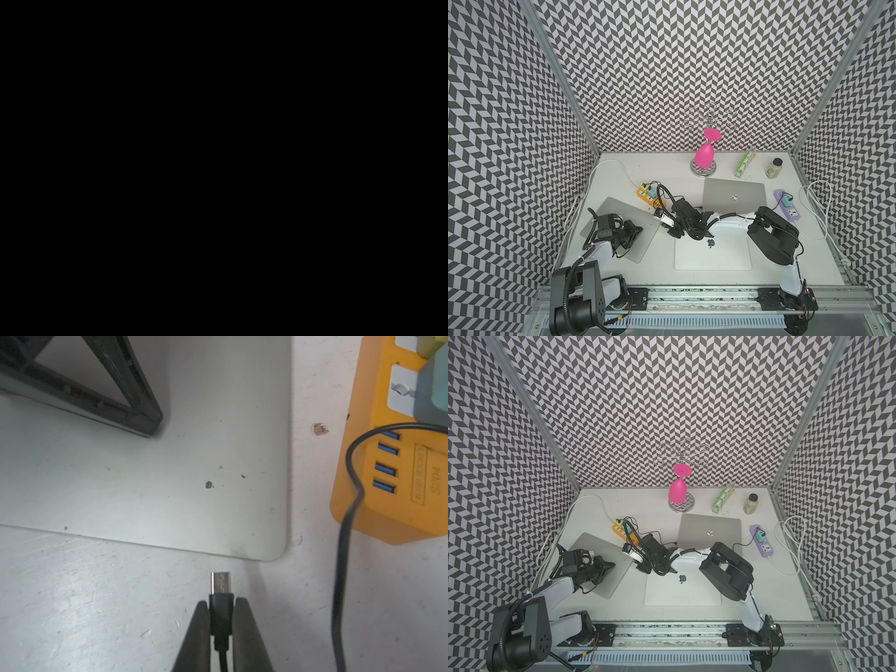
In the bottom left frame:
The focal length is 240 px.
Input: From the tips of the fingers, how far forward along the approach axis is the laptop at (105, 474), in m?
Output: About 0.066 meters
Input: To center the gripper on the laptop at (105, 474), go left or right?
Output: Left
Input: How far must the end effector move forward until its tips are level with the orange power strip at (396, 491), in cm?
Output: About 4.7 centimeters
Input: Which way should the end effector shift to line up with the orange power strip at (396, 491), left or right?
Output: Right
